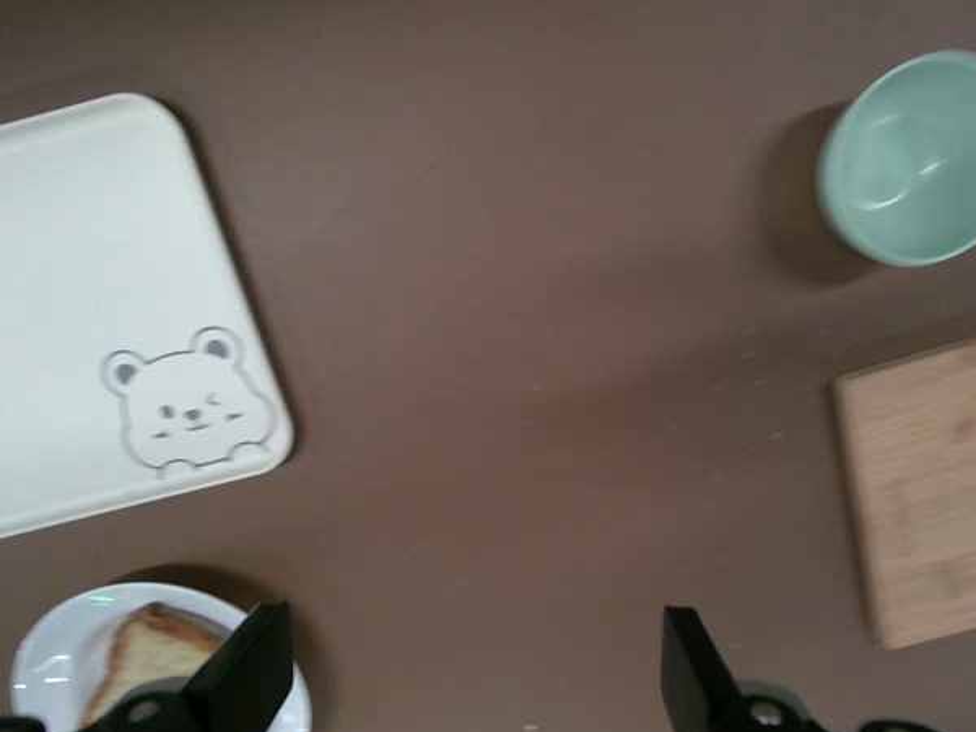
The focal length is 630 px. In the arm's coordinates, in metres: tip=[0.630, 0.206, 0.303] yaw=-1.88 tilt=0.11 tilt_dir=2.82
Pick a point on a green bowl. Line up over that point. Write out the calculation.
Green bowl: pixel (928, 161)
Spot straight below the gripper: (505, 379)
Error right in the image ≈ 0.280 m
Error up in the image ≈ 0.148 m
Image right, in the arm's axes = (cos(yaw), sin(yaw)) = (cos(-1.88), sin(-1.88)) = (-0.304, -0.953)
Image up, in the arm's axes = (-sin(yaw), cos(yaw)) = (0.953, -0.304)
Move = error right × image right + error up × image up = 0.280 × (-0.304, -0.953) + 0.148 × (0.953, -0.304) = (0.056, -0.312) m
Goal = tip + move = (0.630, 0.206) + (0.056, -0.312) = (0.686, -0.106) m
Length of the move = √(0.056² + (-0.312)²) = 0.317 m
Lined up before the move (within 0.02 m)? 0.317 ≥ 0.02, so no
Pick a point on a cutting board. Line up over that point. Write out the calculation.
Cutting board: pixel (941, 423)
Spot straight below the gripper: (505, 379)
Error right in the image ≈ 0.320 m
Error up in the image ≈ -0.033 m
Image right, in the arm's axes = (cos(yaw), sin(yaw)) = (cos(-1.88), sin(-1.88)) = (-0.304, -0.953)
Image up, in the arm's axes = (-sin(yaw), cos(yaw)) = (0.953, -0.304)
Move = error right × image right + error up × image up = 0.320 × (-0.304, -0.953) + (-0.033) × (0.953, -0.304) = (-0.129, -0.295) m
Goal = tip + move = (0.630, 0.206) + (-0.129, -0.295) = (0.501, -0.089) m
Length of the move = √((-0.129)² + (-0.295)²) = 0.322 m
Lined up before the move (within 0.02 m)? 0.322 ≥ 0.02, so no
